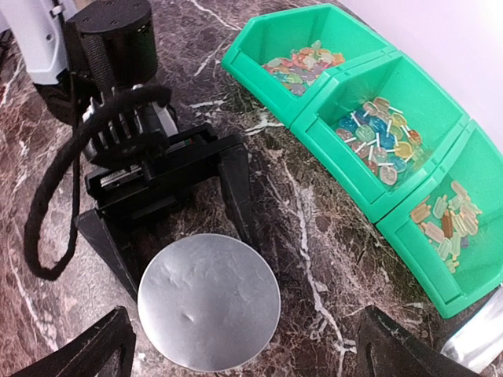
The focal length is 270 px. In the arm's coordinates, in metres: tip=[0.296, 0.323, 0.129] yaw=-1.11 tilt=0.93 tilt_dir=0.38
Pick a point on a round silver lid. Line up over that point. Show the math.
Round silver lid: pixel (210, 304)
Where the gripper would land: (236, 323)
Error right in the image ≈ -0.015 m
Error up in the image ≈ 0.011 m
Image right, in the arm's axes = (cos(yaw), sin(yaw)) = (cos(-1.11), sin(-1.11)) = (0.445, -0.896)
Image up, in the arm's axes = (-sin(yaw), cos(yaw)) = (0.896, 0.445)
Move = error right × image right + error up × image up = -0.015 × (0.445, -0.896) + 0.011 × (0.896, 0.445) = (0.003, 0.018) m
Goal = tip + move = (0.296, 0.323) + (0.003, 0.018) = (0.299, 0.341) m
Distance to move = √(0.003² + 0.018²) = 0.018 m
Already lined up (within 0.02 m)? 0.018 < 0.02, so yes
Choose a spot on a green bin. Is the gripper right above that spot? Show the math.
Green bin: pixel (269, 35)
Where the gripper would land: (236, 323)
Error right in the image ≈ 0.036 m
Error up in the image ≈ 0.298 m
Image right, in the arm's axes = (cos(yaw), sin(yaw)) = (cos(-1.11), sin(-1.11)) = (0.445, -0.896)
Image up, in the arm's axes = (-sin(yaw), cos(yaw)) = (0.896, 0.445)
Move = error right × image right + error up × image up = 0.036 × (0.445, -0.896) + 0.298 × (0.896, 0.445) = (0.283, 0.100) m
Goal = tip + move = (0.296, 0.323) + (0.283, 0.100) = (0.579, 0.423) m
Distance to move = √(0.283² + 0.100²) = 0.300 m
Lined up (within 0.02 m)? 0.300 ≥ 0.02, so no
